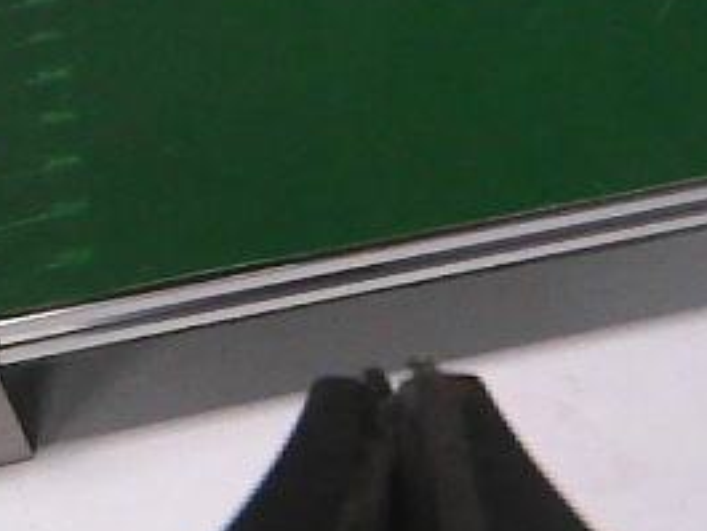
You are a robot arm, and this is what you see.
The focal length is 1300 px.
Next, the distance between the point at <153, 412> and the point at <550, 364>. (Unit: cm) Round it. 12
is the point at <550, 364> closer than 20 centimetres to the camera no
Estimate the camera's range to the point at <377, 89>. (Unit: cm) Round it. 36
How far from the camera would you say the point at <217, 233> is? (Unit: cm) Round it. 33
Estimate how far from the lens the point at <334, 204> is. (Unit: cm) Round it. 34
